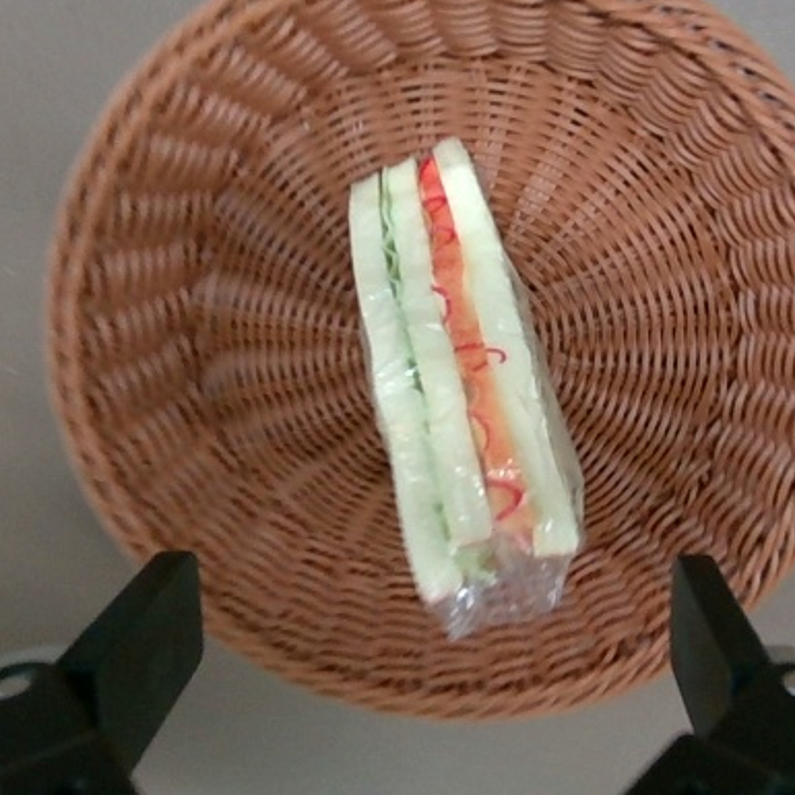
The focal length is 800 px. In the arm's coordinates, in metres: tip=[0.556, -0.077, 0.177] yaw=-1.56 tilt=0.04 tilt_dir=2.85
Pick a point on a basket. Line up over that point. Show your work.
Basket: at (703, 217)
Spot straight below the gripper: (459, 448)
Offset right in the image ≈ 0.091 m
Offset up in the image ≈ 0.055 m
Image right, in the arm's axes = (cos(yaw), sin(yaw)) = (cos(-1.56), sin(-1.56)) = (0.011, -1.000)
Image up, in the arm's axes = (-sin(yaw), cos(yaw)) = (1.000, 0.011)
Move = offset right × image right + offset up × image up = 0.091 × (0.011, -1.000) + 0.055 × (1.000, 0.011) = (0.056, -0.090) m
Goal = tip + move = (0.556, -0.077) + (0.056, -0.090) = (0.612, -0.167) m
Distance to move = √(0.056² + (-0.090)²) = 0.106 m
Lined up before the move (within 0.02 m)? 0.106 ≥ 0.02, so no
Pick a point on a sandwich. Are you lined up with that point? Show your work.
Sandwich: at (457, 399)
Spot straight below the gripper: (459, 448)
Offset right in the image ≈ -0.001 m
Offset up in the image ≈ 0.011 m
Image right, in the arm's axes = (cos(yaw), sin(yaw)) = (cos(-1.56), sin(-1.56)) = (0.011, -1.000)
Image up, in the arm's axes = (-sin(yaw), cos(yaw)) = (1.000, 0.011)
Move = offset right × image right + offset up × image up = -0.001 × (0.011, -1.000) + 0.011 × (1.000, 0.011) = (0.011, 0.001) m
Goal = tip + move = (0.556, -0.077) + (0.011, 0.001) = (0.567, -0.076) m
Distance to move = √(0.011² + 0.001²) = 0.011 m
Lined up (within 0.02 m)? 0.011 < 0.02, so yes
